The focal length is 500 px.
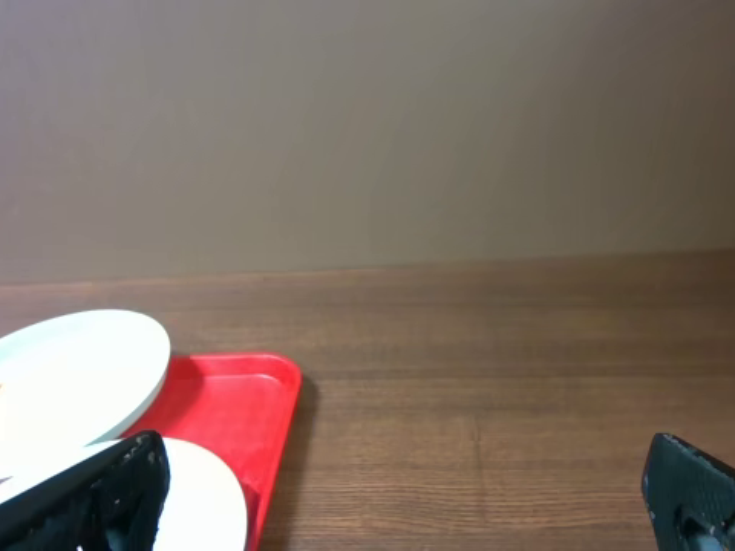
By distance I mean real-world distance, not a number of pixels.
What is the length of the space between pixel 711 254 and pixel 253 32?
60.1 cm

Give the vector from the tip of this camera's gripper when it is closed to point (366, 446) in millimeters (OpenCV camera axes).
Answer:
(-7, 87, 260)

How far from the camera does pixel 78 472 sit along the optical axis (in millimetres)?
77

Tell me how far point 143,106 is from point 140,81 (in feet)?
0.084

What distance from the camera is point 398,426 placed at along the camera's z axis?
372 mm

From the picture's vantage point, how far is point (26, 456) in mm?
367

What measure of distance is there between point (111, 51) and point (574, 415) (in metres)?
0.578

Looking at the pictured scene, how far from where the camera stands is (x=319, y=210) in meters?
0.608

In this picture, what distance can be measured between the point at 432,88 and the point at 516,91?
0.306 feet

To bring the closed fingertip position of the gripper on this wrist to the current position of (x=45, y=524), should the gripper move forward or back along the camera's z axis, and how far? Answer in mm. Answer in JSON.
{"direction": "back", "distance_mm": 28}

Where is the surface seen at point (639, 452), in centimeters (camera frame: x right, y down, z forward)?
(18.6, 12.1, 32.5)

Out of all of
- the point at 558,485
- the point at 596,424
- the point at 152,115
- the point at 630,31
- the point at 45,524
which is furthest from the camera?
the point at 152,115

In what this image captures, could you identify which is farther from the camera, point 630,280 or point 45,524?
point 630,280

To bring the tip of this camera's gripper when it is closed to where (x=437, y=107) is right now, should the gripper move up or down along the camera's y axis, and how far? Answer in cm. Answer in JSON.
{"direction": "up", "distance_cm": 22.2}

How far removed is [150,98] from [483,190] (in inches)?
15.30

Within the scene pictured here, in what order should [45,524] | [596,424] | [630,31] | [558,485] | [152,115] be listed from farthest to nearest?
[152,115], [630,31], [596,424], [558,485], [45,524]

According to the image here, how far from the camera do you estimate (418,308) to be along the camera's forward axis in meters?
0.529

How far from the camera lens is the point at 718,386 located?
0.377 m

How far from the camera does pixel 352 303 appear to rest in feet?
1.808

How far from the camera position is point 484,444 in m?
0.346

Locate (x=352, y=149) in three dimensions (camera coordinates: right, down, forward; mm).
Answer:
(-16, -145, 574)

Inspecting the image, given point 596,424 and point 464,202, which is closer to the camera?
point 596,424

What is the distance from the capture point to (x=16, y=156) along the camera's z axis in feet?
1.971

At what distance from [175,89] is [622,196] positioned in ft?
1.741

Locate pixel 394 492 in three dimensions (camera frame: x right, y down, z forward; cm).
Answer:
(1.8, 13.8, 31.7)

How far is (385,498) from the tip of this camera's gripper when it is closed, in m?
0.243

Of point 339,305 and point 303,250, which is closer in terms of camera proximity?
point 339,305
